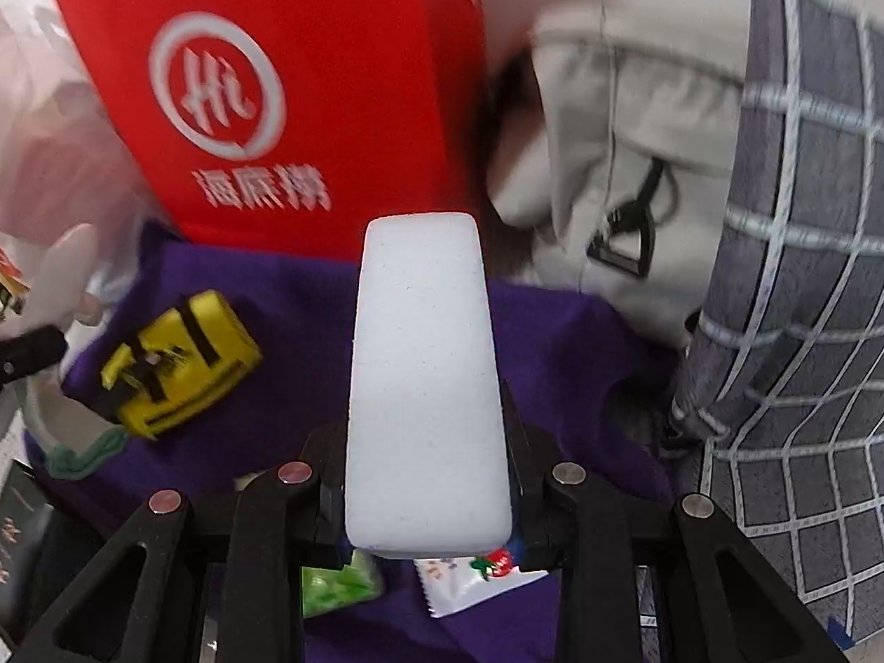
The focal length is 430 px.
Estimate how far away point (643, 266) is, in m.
0.194
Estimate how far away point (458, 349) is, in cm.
8.9
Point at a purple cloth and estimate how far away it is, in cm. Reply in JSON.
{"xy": [565, 349], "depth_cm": 20.5}
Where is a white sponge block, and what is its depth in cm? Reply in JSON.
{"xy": [425, 451], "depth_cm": 7.6}
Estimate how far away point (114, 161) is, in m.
0.270
